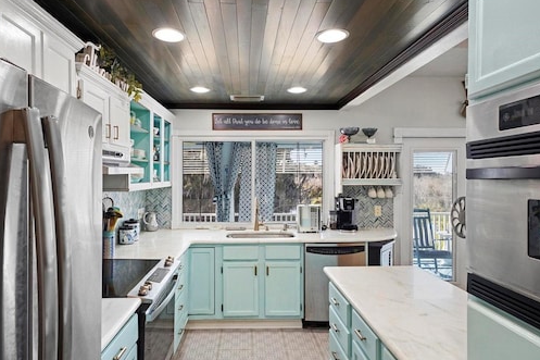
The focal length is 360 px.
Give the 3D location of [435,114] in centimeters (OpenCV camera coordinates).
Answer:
(202, -80, 464)

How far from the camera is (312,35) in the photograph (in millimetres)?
2369

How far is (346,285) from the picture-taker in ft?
7.01

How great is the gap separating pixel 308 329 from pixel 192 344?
1.20 m

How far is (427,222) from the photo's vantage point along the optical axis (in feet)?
15.2

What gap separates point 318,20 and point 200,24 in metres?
0.69

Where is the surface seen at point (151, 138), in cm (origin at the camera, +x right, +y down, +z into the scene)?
(-113, -39, 342)

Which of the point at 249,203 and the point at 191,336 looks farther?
the point at 249,203

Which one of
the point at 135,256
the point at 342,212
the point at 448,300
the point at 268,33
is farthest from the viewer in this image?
the point at 342,212

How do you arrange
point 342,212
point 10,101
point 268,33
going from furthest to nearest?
point 342,212 > point 268,33 > point 10,101

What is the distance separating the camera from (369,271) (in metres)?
2.48

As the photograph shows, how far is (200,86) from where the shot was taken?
3.61 m

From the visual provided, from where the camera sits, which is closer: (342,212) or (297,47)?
(297,47)

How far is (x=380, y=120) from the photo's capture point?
463cm

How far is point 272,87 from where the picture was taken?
3.72 meters

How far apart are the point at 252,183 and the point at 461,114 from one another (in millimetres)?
2689

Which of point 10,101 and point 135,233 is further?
point 135,233

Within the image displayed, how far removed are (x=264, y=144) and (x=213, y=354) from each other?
254cm

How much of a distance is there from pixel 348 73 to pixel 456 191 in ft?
7.76

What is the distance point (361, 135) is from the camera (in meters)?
4.63

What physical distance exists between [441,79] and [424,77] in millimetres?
217

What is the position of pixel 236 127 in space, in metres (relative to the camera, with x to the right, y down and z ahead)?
(-0.42, -0.64, 4.52)

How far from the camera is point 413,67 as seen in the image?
2.87 meters
